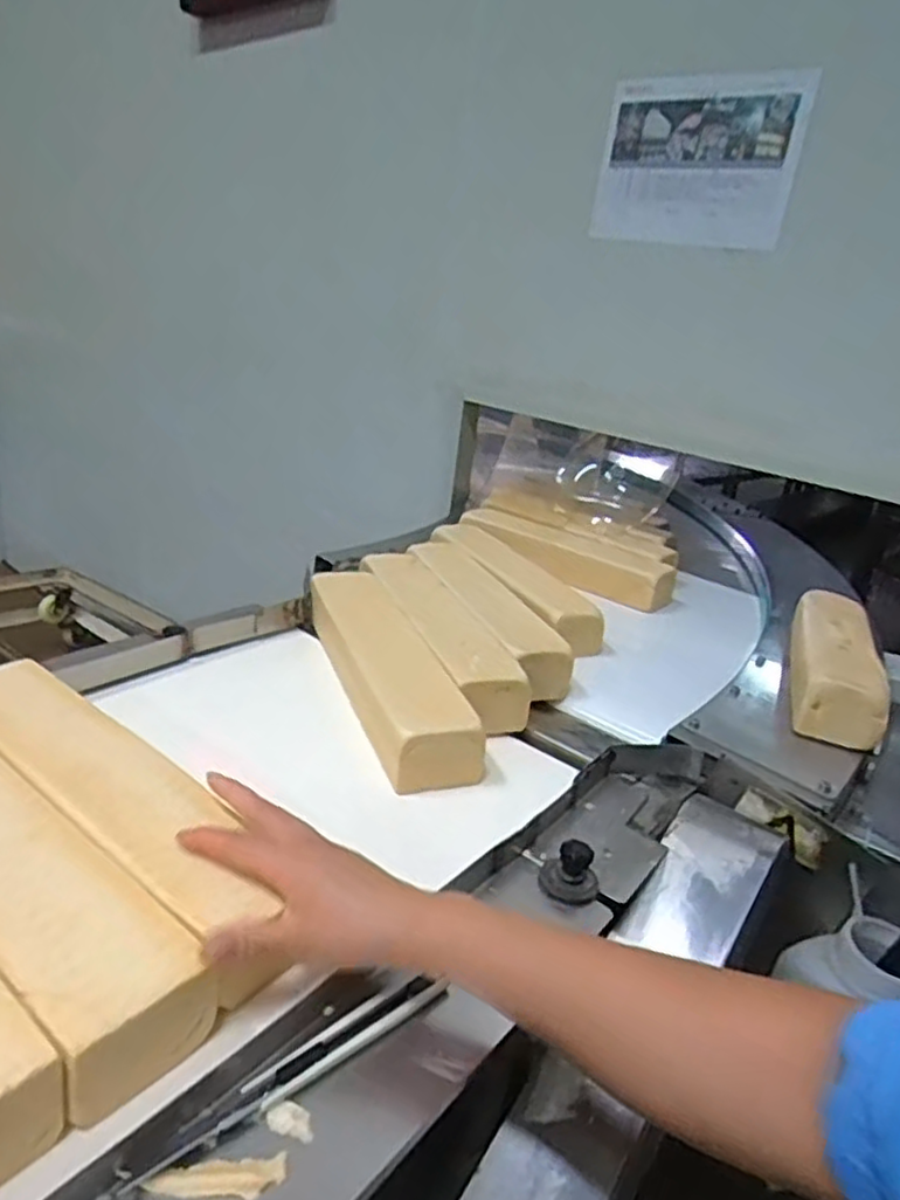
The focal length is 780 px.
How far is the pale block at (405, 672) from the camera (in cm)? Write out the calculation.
Edges: (346, 572), (454, 789)
Actual size ≈ 24.2 cm
Size in pixels = √((454 − 346)² + (789 − 572)²) = 242 px
Distance = focal length × actual size / size in pixels = 780 × 24.2 / 242 = 78.0 cm
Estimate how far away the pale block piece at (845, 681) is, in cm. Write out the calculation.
Edges: (839, 594), (839, 748)
Actual size ≈ 17.1 cm
Size in pixels = 748 − 594 = 154 px
Distance = focal length × actual size / size in pixels = 780 × 17.1 / 154 = 86.6 cm
